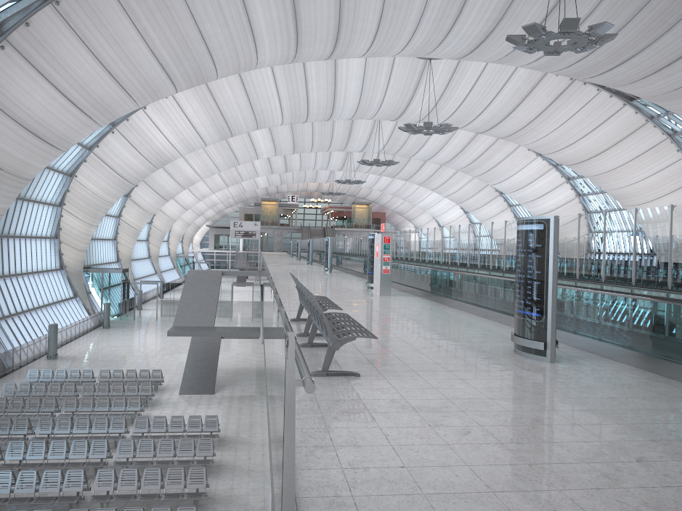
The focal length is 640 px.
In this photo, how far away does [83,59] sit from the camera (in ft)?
86.8

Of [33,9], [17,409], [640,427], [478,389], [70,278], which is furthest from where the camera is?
[70,278]

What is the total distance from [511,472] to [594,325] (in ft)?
18.8

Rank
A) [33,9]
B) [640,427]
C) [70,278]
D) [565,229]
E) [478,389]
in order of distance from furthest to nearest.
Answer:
1. [70,278]
2. [33,9]
3. [565,229]
4. [478,389]
5. [640,427]

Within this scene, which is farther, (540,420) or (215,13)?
(215,13)

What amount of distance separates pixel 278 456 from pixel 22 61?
26757 millimetres

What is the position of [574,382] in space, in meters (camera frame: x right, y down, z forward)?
(2.55, 1.39, 6.98)

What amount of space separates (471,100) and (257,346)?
938 inches

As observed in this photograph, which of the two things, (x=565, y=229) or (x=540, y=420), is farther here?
(x=565, y=229)

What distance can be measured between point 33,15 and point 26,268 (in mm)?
19810

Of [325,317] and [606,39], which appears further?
[606,39]

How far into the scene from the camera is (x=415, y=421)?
5.28 metres

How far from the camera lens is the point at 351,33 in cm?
3050

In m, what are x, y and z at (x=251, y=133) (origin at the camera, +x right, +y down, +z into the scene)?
(-8.65, -11.79, 62.44)

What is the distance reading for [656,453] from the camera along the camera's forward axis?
180 inches

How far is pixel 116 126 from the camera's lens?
4259cm

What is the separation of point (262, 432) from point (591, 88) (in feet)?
117

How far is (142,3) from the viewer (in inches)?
995

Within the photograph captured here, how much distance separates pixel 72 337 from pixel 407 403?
1574 inches

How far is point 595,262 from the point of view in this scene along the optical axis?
12140 mm

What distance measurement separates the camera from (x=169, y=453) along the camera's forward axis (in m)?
18.5

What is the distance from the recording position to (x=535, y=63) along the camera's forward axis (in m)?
35.3

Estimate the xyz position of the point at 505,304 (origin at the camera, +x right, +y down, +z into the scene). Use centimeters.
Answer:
(323, 96, 1261)
